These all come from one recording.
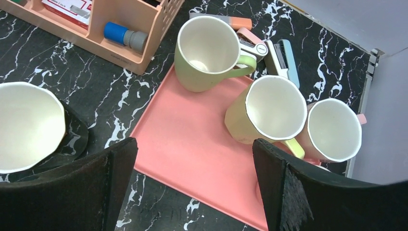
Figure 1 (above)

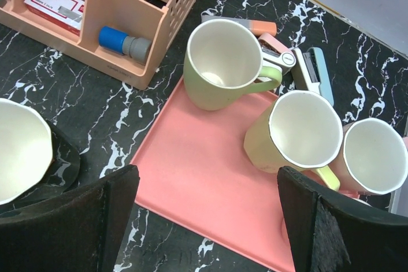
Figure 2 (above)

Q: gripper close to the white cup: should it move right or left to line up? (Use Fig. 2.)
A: left
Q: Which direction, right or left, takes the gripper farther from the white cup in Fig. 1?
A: right
